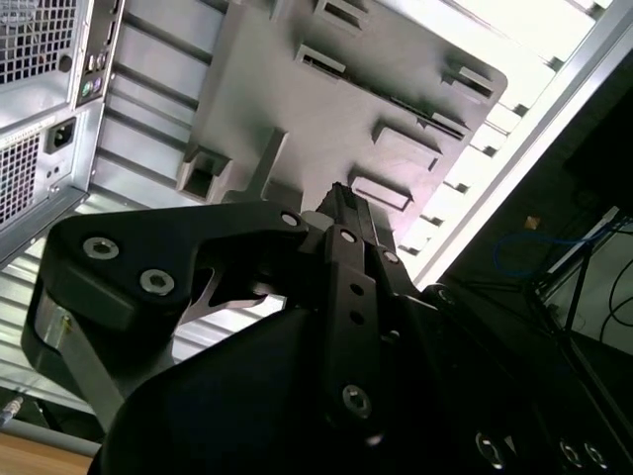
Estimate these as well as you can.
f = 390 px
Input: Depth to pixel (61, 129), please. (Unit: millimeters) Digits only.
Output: 301
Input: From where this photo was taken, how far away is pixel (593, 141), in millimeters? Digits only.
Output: 1098
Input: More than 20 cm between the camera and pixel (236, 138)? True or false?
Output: true
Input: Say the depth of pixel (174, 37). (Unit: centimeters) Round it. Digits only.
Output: 30
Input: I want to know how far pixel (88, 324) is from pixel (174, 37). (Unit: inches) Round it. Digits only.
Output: 11
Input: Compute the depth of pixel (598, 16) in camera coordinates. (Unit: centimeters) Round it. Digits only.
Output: 28
